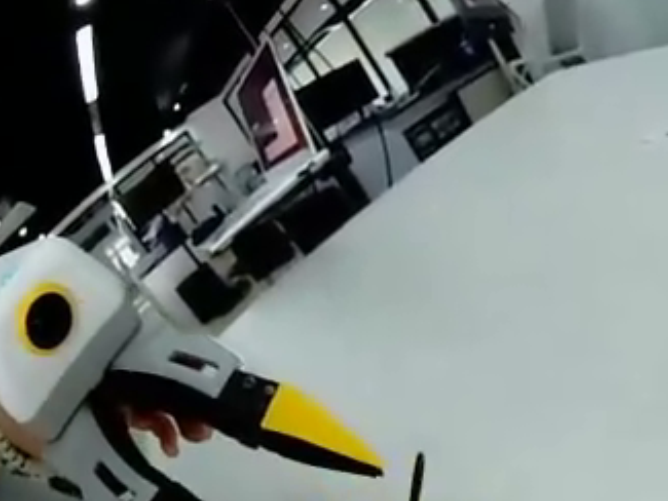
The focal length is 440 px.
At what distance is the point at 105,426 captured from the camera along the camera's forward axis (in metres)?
0.159

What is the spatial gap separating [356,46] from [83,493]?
4413 millimetres

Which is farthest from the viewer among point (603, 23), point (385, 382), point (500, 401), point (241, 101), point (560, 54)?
point (560, 54)

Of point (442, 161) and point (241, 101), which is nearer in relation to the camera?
point (442, 161)

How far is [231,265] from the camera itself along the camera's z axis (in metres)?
4.052

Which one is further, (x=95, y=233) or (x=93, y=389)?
(x=95, y=233)

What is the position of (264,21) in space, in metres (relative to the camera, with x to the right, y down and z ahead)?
(-0.832, -2.451, 4.178)

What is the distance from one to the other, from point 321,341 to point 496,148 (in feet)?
1.357

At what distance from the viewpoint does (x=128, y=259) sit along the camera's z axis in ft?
15.972

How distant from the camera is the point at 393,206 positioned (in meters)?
0.660

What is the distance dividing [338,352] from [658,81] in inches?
24.57

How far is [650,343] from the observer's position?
0.174 metres

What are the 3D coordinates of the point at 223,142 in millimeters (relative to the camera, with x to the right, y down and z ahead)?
(-1463, -1404, 5422)

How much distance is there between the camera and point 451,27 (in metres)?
2.840

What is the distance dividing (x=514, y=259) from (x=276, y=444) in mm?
251

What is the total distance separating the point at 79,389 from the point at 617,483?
0.230 meters

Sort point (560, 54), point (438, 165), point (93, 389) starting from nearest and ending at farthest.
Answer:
point (93, 389)
point (438, 165)
point (560, 54)

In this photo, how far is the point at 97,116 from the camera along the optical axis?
3.661 meters

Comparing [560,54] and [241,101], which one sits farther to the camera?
[560,54]

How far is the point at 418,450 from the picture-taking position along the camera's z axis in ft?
0.712

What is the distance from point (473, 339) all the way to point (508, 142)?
454 millimetres

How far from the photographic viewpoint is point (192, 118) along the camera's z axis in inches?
209.04

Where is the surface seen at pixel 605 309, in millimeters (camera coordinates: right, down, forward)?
(157, 31, 216)
